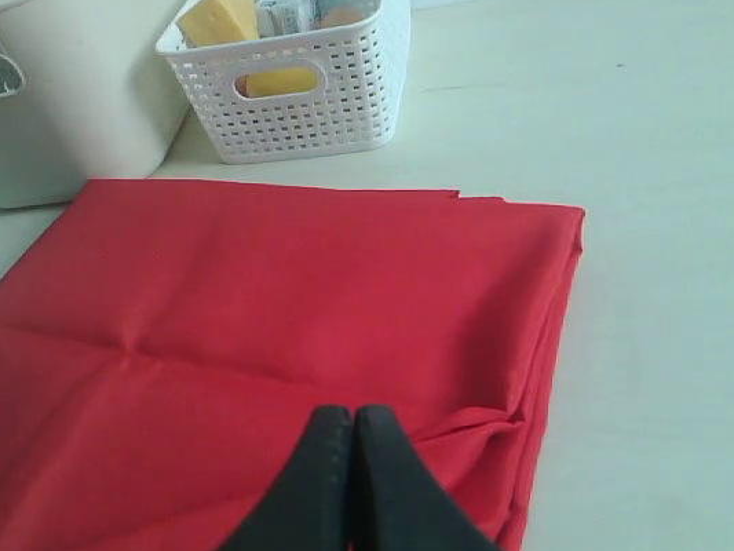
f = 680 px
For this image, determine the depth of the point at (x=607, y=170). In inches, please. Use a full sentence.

In this image, the depth of the point at (x=607, y=170) is roughly 15.2in.

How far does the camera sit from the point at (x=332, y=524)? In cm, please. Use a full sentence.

The point at (x=332, y=524) appears at a camera distance of 8.0cm.

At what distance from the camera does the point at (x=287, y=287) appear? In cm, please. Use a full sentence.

Looking through the camera, the point at (x=287, y=287) is about 36.2cm away.

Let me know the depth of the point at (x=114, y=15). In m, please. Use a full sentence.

The point at (x=114, y=15) sits 0.424m from the camera.

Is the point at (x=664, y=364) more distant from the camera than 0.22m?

Yes.

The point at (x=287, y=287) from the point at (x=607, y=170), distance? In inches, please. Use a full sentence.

In the real scene, the point at (x=287, y=287) and the point at (x=607, y=170) are separated by 7.5in, point to point.

